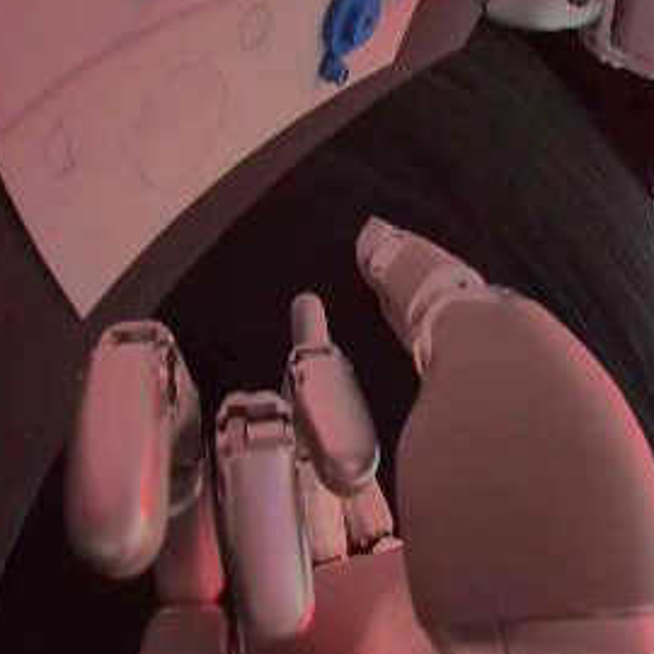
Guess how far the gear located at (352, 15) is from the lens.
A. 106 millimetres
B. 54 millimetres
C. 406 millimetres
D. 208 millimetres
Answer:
D
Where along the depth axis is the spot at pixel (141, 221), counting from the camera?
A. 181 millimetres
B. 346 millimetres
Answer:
A
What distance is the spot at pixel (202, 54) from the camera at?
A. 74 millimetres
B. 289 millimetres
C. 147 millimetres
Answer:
C
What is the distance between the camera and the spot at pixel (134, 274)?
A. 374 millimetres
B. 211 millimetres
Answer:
B
